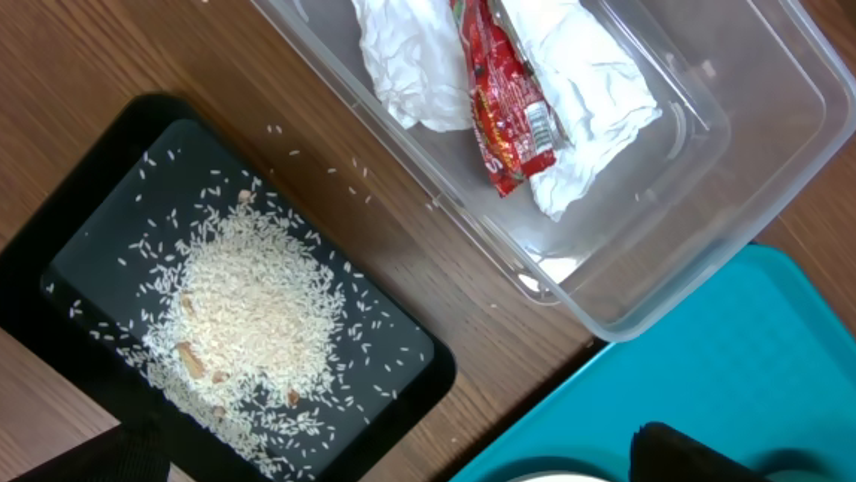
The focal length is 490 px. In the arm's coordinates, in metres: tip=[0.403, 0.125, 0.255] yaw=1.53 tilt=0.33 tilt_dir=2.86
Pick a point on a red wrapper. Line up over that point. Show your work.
Red wrapper: pixel (504, 103)
Going straight down, the gripper lands at: (373, 266)
Offset right in the picture ≈ 0.084 m
Offset up in the picture ≈ 0.110 m
Picture right, in the arm's axes = (cos(yaw), sin(yaw)) = (cos(1.53), sin(1.53)) = (0.041, 0.999)
Picture up, in the arm's axes = (-sin(yaw), cos(yaw)) = (-0.999, 0.041)
Move = offset right · picture right + offset up · picture up = 0.084 · (0.041, 0.999) + 0.110 · (-0.999, 0.041) = (-0.106, 0.088) m
New position = tip + move = (0.403, 0.125) + (-0.106, 0.088) = (0.297, 0.213) m
Length of the move = √((-0.106)² + 0.088²) = 0.138 m
Lined up already (within 0.02 m)? 0.138 ≥ 0.02, so no
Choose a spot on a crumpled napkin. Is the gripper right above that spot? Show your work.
Crumpled napkin: pixel (416, 60)
Going straight down, the gripper lands at: (373, 266)
Offset right in the picture ≈ 0.027 m
Offset up in the picture ≈ 0.136 m
Picture right, in the arm's axes = (cos(yaw), sin(yaw)) = (cos(1.53), sin(1.53)) = (0.041, 0.999)
Picture up, in the arm's axes = (-sin(yaw), cos(yaw)) = (-0.999, 0.041)
Move = offset right · picture right + offset up · picture up = 0.027 · (0.041, 0.999) + 0.136 · (-0.999, 0.041) = (-0.135, 0.033) m
New position = tip + move = (0.403, 0.125) + (-0.135, 0.033) = (0.268, 0.158) m
Length of the move = √((-0.135)² + 0.033²) = 0.139 m
Lined up (within 0.02 m)? 0.139 ≥ 0.02, so no
